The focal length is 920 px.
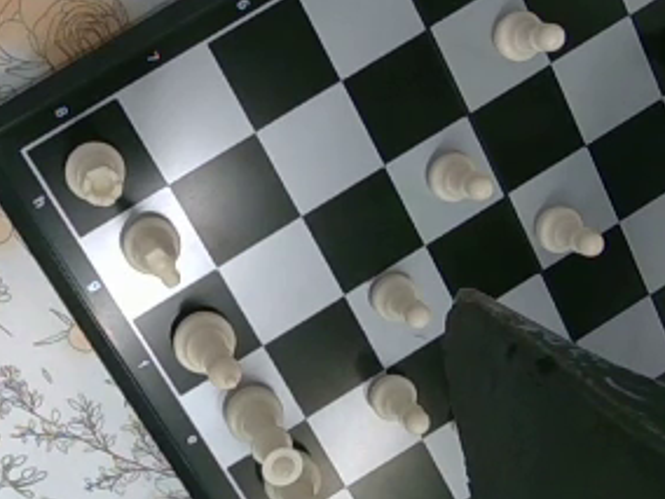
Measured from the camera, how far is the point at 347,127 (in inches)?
11.45

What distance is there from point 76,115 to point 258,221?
0.066 metres

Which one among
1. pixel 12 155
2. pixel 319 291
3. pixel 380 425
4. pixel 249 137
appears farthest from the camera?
pixel 380 425

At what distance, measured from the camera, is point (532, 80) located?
0.308 metres

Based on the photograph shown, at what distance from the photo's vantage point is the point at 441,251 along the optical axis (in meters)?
0.314

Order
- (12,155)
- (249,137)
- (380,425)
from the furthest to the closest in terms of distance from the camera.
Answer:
(380,425) > (249,137) > (12,155)

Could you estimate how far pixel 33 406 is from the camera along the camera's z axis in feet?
0.978

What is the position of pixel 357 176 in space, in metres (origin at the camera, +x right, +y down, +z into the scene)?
(0.007, -0.023, 0.296)

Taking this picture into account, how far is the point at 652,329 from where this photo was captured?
1.151 ft

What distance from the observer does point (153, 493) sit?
322 mm

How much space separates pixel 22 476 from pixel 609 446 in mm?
252

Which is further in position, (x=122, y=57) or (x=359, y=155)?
(x=359, y=155)

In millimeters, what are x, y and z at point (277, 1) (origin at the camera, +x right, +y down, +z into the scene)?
(-17, -75, 273)

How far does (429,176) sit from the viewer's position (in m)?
0.304

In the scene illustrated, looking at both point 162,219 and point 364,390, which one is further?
point 364,390

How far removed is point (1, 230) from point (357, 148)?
0.381ft

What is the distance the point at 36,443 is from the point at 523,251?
17.7 centimetres

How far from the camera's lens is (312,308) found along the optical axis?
30.4cm

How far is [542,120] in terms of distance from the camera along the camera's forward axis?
313 millimetres

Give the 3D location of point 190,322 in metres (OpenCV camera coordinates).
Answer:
(-0.045, 0.023, 0.285)

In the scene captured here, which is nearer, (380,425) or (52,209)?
(52,209)

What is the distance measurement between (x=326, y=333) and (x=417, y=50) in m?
0.096

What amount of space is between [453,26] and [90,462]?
0.619ft
